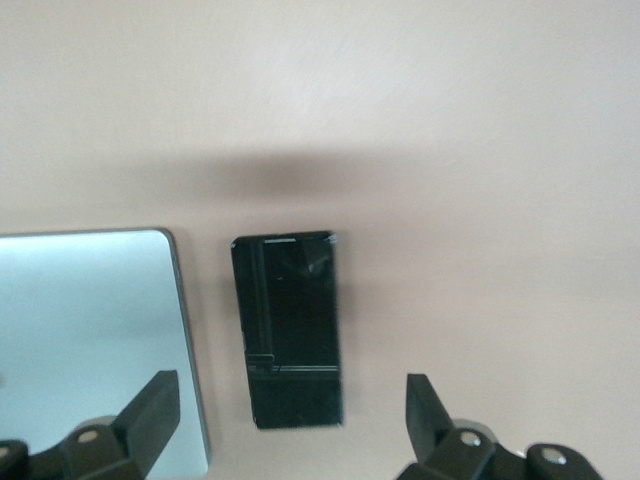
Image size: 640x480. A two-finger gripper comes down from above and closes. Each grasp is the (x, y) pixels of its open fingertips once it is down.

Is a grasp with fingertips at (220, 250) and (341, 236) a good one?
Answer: No

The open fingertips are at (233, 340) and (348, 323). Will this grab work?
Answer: Yes

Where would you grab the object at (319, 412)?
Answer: [[231, 338], [351, 330]]

